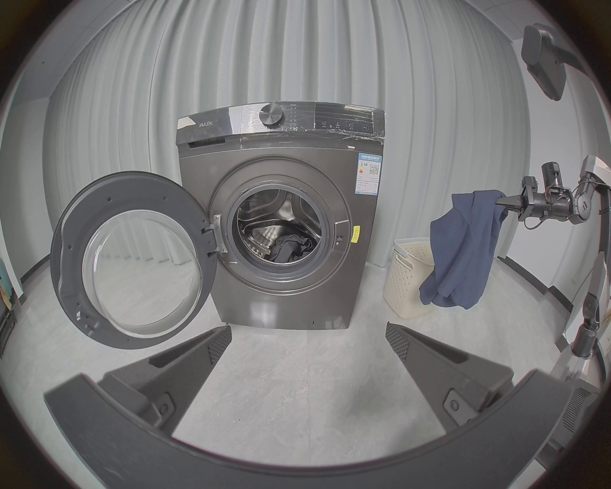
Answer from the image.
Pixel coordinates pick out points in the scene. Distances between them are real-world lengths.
The vector from the point at column 332, row 351 to the point at column 280, row 283 has a length of 36.4 cm.
Ranking the point at column 347, row 249 and the point at column 332, row 351 by depth, the farther comes out as the point at column 332, row 351.
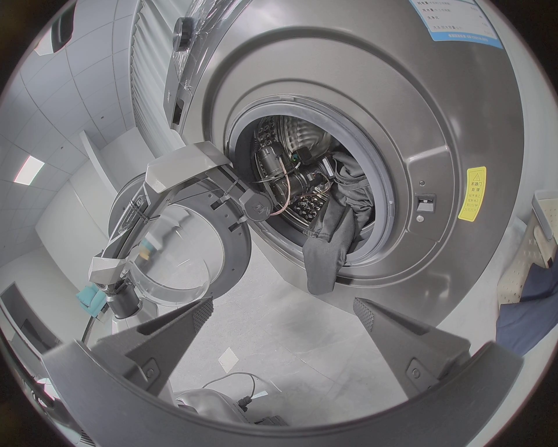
The vector from the point at column 213, row 98 to the point at column 223, row 219 has a length of 27.5 cm.
Ranking the point at column 222, row 151 and the point at column 213, row 98 by depth, the farther comes out as the point at column 222, row 151.
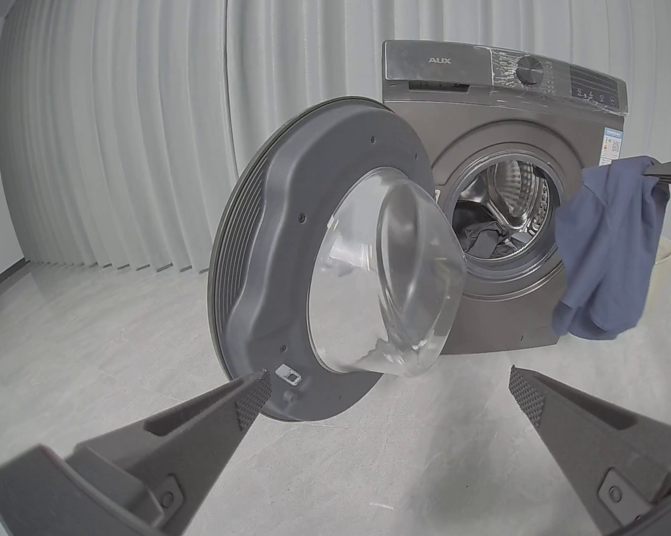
The vector from the point at column 502, row 137 to the point at column 370, row 168 has a length of 36.7 cm.
Ranking the point at column 370, row 168 and the point at column 485, row 25 by depth, the farther comes out as the point at column 485, row 25.
